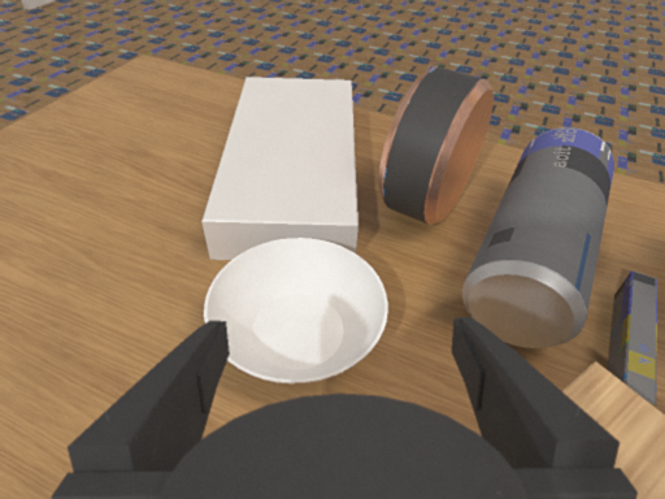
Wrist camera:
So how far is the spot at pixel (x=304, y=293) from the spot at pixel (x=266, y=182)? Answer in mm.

approximately 69 mm

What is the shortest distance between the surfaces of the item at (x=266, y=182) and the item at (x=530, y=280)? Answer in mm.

approximately 60 mm

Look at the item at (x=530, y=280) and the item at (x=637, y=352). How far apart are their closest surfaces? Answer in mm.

approximately 19 mm

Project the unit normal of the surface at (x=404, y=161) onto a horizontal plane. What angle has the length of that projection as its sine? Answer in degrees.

approximately 74 degrees

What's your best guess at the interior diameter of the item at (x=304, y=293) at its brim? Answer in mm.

approximately 80 mm

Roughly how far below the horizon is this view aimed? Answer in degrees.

approximately 45 degrees

